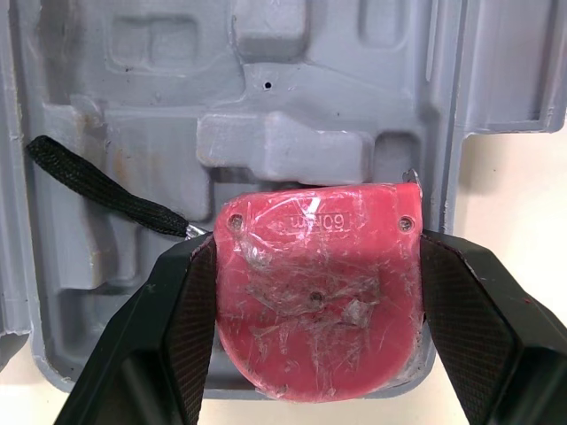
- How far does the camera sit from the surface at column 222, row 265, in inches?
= 4
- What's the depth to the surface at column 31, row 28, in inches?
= 4
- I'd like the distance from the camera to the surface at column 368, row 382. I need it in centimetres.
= 9
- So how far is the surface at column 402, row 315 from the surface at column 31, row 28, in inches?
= 5
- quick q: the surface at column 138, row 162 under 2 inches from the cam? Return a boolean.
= false
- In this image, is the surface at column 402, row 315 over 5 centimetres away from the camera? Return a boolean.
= true
